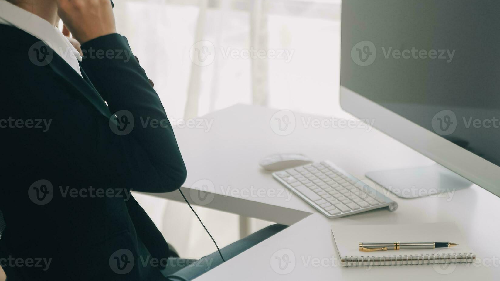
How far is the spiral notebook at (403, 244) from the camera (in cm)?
184.2
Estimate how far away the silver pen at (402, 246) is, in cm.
182.5
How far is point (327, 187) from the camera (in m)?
2.022
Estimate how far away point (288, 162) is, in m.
2.157
